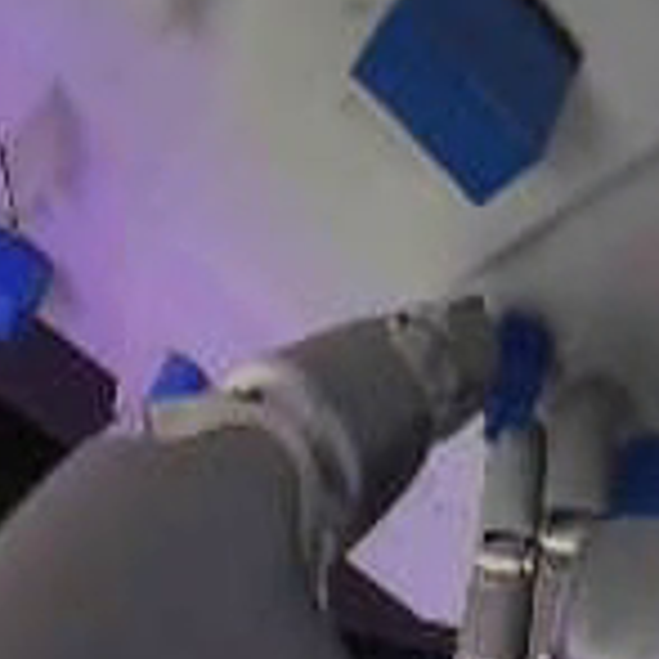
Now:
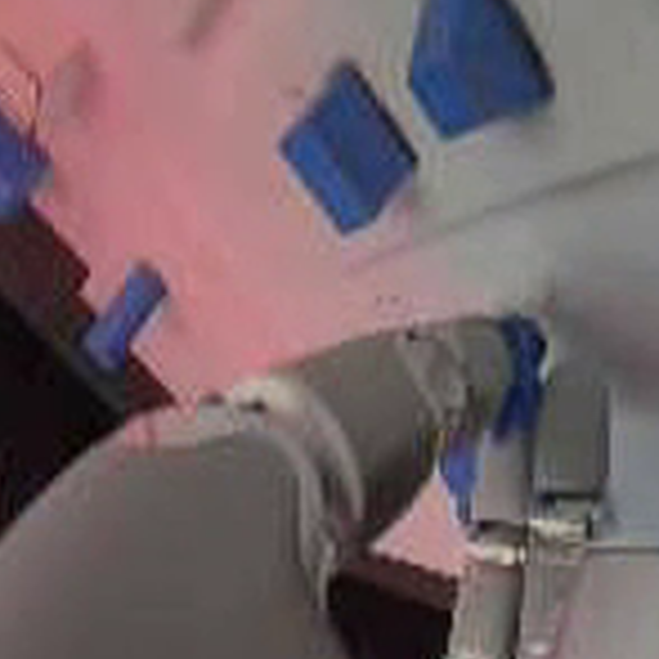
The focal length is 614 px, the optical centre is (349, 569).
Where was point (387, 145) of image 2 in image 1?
[535, 37]
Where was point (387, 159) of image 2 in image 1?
[538, 59]
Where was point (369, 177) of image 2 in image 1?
[518, 90]
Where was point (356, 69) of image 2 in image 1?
out of view
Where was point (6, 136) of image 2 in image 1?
out of view
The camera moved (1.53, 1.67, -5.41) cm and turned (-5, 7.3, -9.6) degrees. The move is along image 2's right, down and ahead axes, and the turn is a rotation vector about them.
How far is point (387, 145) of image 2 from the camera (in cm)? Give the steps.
In image 1: (535, 37)
Lens distortion: too large to triangulate
Depth ≈ 11.2 cm
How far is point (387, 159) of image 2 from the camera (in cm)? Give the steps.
In image 1: (538, 59)
Lens distortion: too large to triangulate
Depth ≈ 11.2 cm
